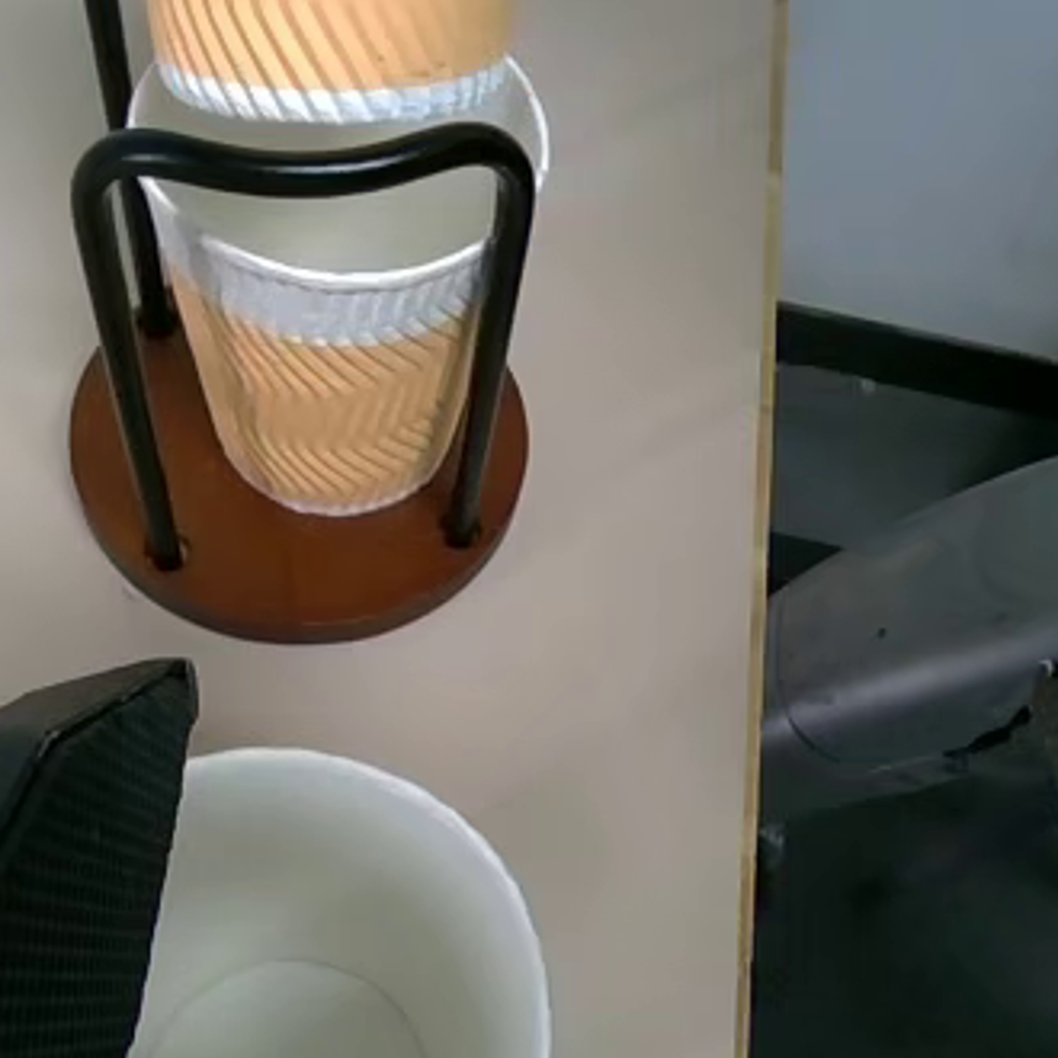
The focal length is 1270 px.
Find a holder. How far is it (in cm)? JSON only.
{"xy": [235, 562], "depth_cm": 27.4}
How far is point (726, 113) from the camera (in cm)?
36.4
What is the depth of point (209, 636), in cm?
27.6
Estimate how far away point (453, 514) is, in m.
0.27
